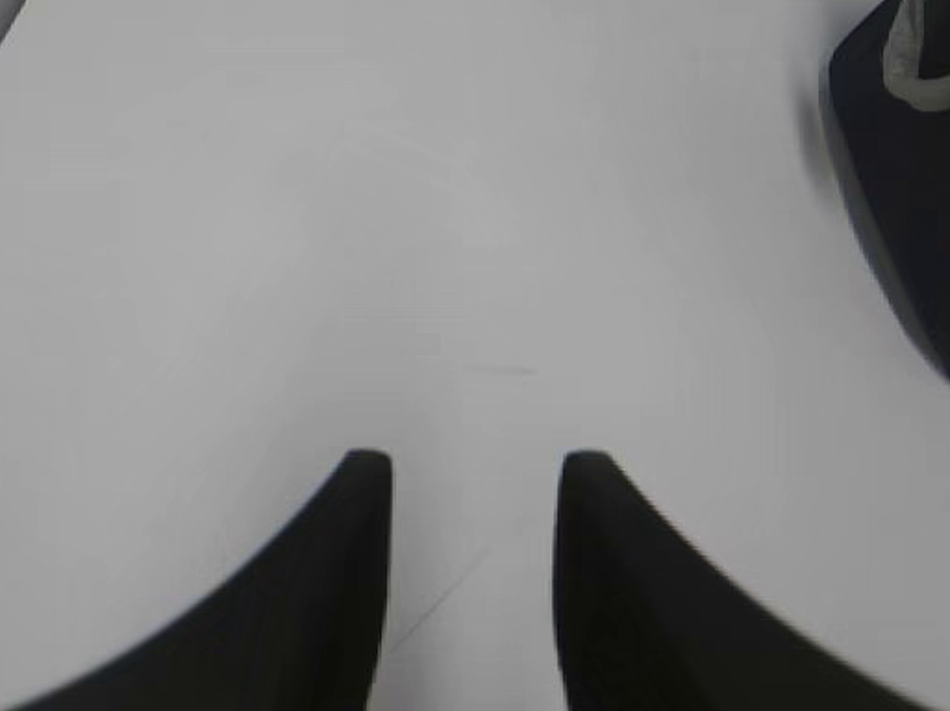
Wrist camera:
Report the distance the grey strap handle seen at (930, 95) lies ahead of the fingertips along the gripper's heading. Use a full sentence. In the pointing direction, the distance still to close between the jaws and the grey strap handle seen at (930, 95) is 34.3cm.
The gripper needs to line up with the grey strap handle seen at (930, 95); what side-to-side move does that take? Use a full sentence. The lateral move that lines the hand up with the grey strap handle seen at (930, 95) is 21.8cm to the right.
